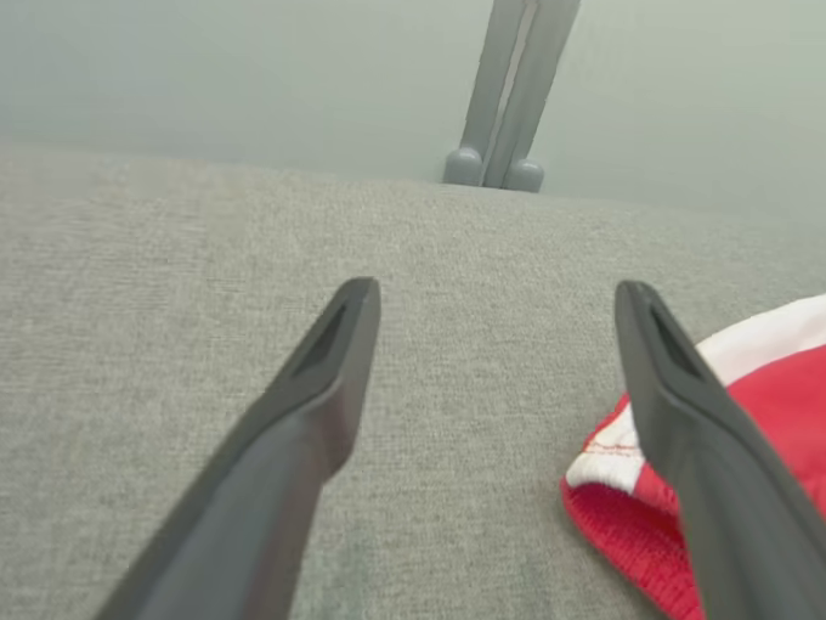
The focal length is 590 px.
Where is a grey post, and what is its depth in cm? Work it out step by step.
Position in the image: (539, 20)
Edge pixels: (492, 3), (573, 25)
Size in the image = sqrt((573 - 492)^2 + (25 - 3)^2) = 84 px
Physical size: about 8.0 cm
Distance from the camera = focal length * physical size / size in the image = 590 * 8.0 / 84 = 56.2 cm
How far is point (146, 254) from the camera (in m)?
0.227
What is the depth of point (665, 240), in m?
0.330
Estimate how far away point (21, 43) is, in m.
0.490
